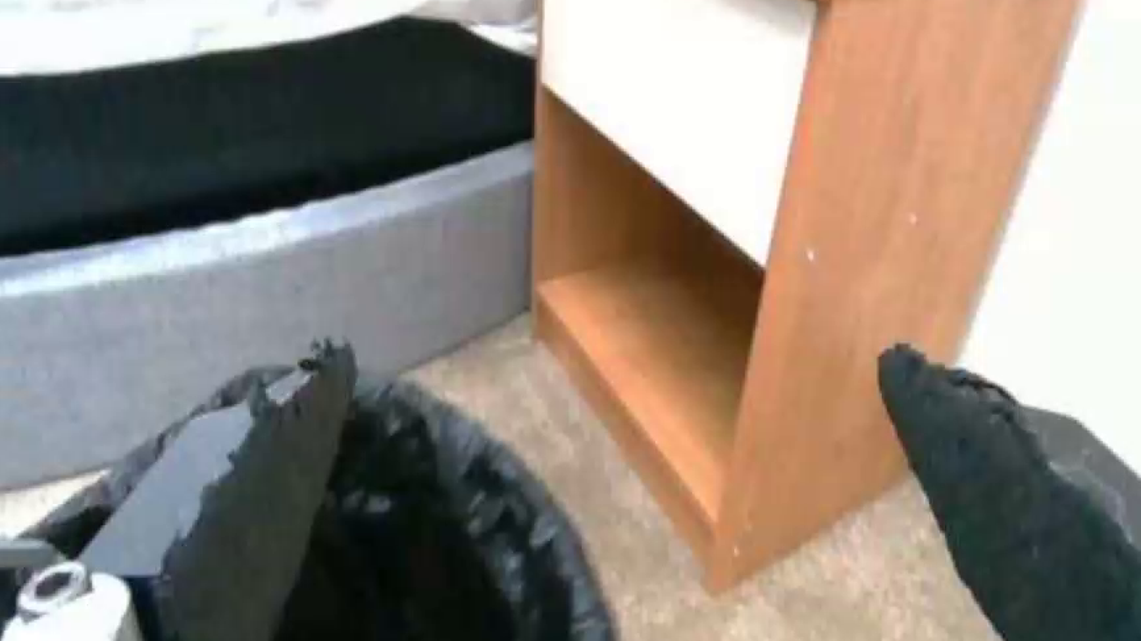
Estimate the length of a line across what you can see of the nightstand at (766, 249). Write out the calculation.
Physical size ≈ 51.6 cm
Edges: (533, 228), (988, 270)
Size in the image = √((988 - 533)² + (270 - 228)²) = 457 px
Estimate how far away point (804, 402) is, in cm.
59.5
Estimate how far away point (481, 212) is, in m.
0.812
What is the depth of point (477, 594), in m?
0.371
